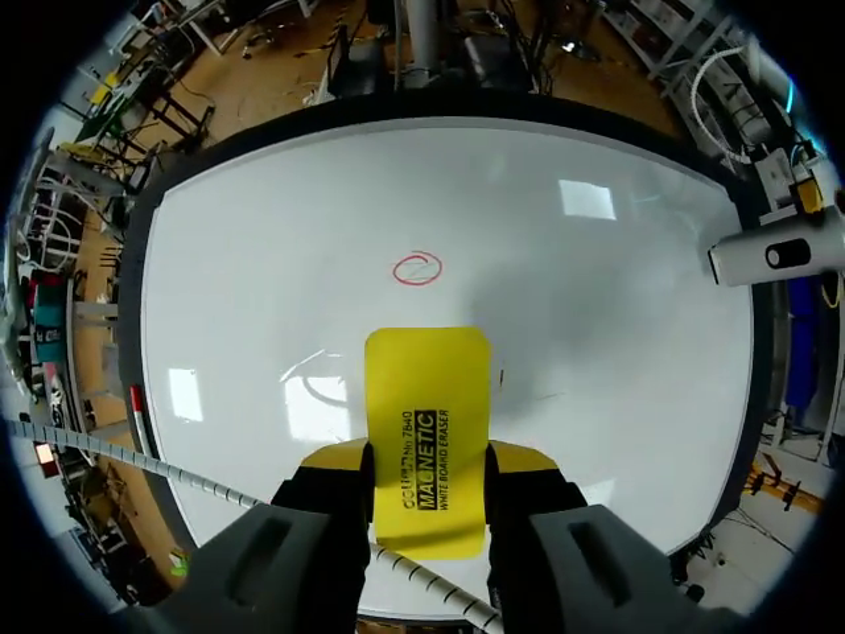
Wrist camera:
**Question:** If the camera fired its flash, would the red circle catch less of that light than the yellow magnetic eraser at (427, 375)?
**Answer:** Yes.

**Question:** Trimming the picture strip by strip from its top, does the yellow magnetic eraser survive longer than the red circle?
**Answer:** Yes.

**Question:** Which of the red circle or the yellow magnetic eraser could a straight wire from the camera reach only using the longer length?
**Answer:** The red circle.

